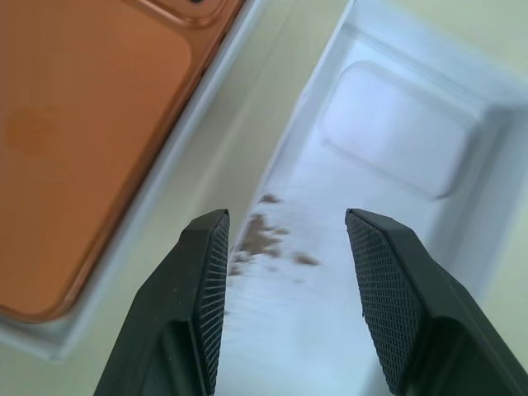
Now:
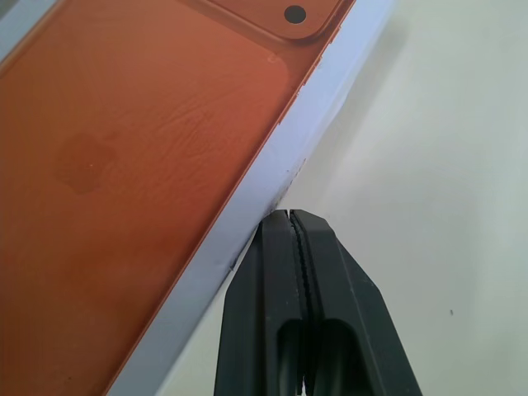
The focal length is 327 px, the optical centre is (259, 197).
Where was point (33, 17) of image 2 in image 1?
out of view
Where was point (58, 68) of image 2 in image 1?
out of view
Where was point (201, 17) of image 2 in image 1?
out of view
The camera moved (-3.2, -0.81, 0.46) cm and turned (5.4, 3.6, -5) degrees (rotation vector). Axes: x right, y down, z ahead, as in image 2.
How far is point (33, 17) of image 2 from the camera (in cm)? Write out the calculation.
Same point in image 1: out of view, so can't triangulate
Depth by eye ≈ 10.7 cm
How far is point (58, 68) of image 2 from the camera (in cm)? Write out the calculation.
Same point in image 1: out of view, so can't triangulate
Depth by eye ≈ 10.4 cm
